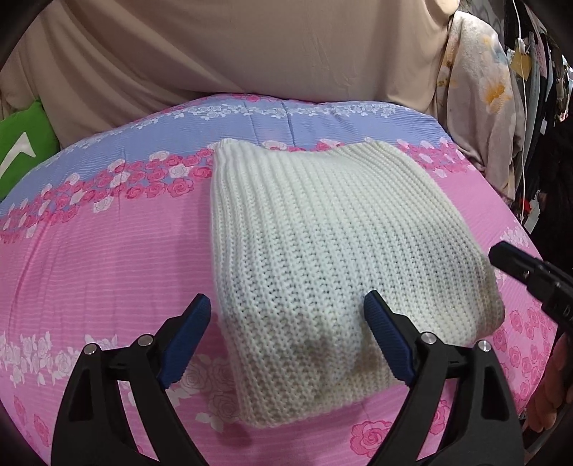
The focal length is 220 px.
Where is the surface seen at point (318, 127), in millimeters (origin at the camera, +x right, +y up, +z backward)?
(66, 211, -401)

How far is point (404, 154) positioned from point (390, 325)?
0.668ft

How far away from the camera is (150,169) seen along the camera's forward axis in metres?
0.28

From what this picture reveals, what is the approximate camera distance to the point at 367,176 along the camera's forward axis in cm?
18.8

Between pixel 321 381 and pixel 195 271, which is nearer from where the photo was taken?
pixel 321 381

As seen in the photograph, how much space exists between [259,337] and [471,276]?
15.3 cm

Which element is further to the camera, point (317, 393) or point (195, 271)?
point (195, 271)

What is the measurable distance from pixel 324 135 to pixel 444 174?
267 millimetres

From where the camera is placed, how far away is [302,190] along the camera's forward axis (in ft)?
0.53

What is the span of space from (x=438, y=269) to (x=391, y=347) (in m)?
0.09

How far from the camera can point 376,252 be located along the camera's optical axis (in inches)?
5.19

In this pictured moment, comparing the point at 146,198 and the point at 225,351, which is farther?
the point at 146,198

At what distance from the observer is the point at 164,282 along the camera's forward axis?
0.565 ft

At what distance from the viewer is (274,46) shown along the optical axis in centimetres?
37.2

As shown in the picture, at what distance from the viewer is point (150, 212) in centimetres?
22.5

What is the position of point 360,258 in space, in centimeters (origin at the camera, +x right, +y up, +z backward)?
(4.5, -1.5, -12.8)

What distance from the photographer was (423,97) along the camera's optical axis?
20.25 inches
